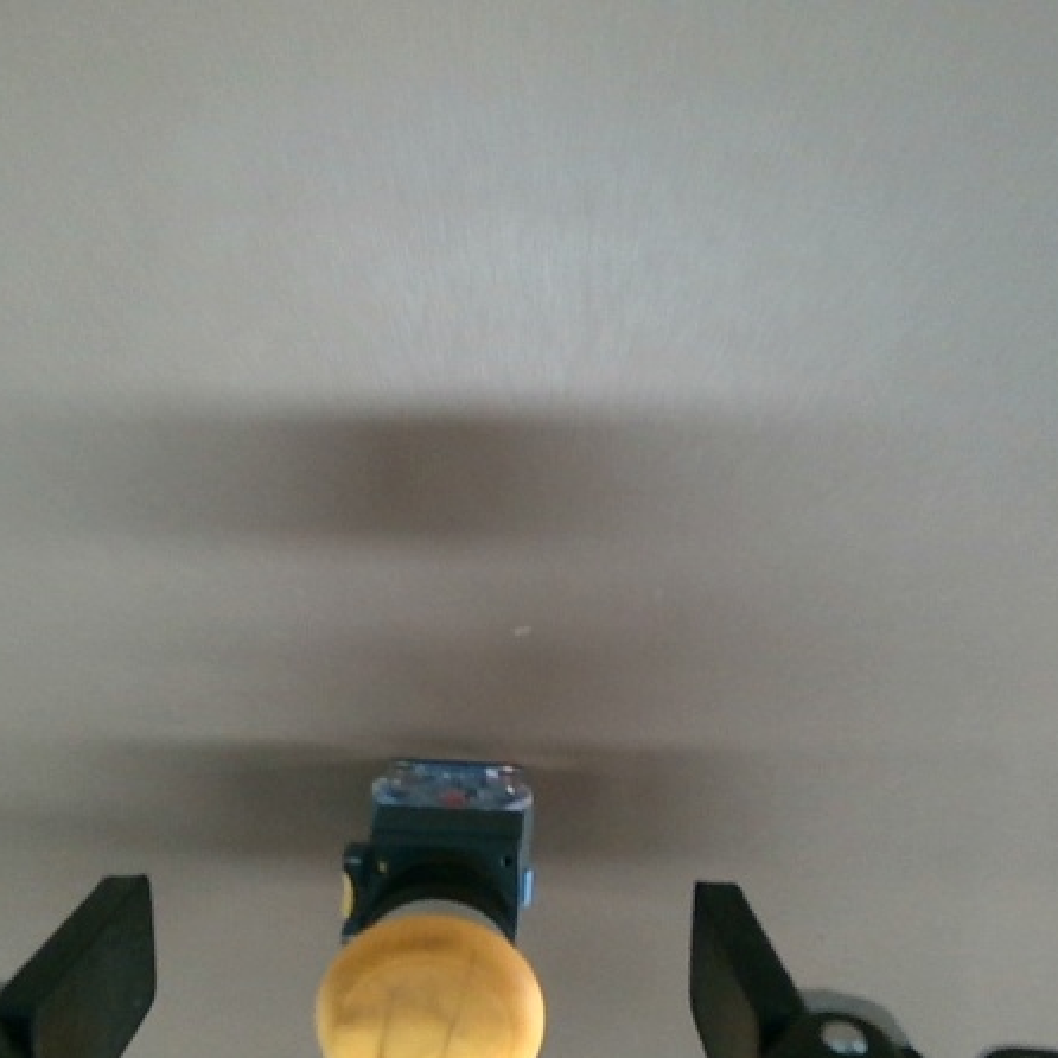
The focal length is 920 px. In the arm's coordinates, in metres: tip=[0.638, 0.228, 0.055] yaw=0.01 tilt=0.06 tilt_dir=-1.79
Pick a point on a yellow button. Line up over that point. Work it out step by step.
Yellow button: pixel (428, 1009)
Where the gripper would land: (431, 907)
Gap right in the image ≈ 0.000 m
Gap up in the image ≈ -0.008 m
Image right, in the arm's axes = (cos(yaw), sin(yaw)) = (cos(0.01), sin(0.01)) = (1.000, 0.010)
Image up, in the arm's axes = (-sin(yaw), cos(yaw)) = (-0.010, 1.000)
Move = gap right * image right + gap up * image up = 0.000 * (1.000, 0.010) + (-0.008) * (-0.010, 1.000) = (0.000, -0.008) m
Goal = tip + move = (0.638, 0.228) + (0.000, -0.008) = (0.638, 0.220) m
Distance to move = sqrt(0.000^2 + (-0.008)^2) = 0.008 m
Lined up before moving (within 0.02 m)? 0.008 < 0.02, so yes
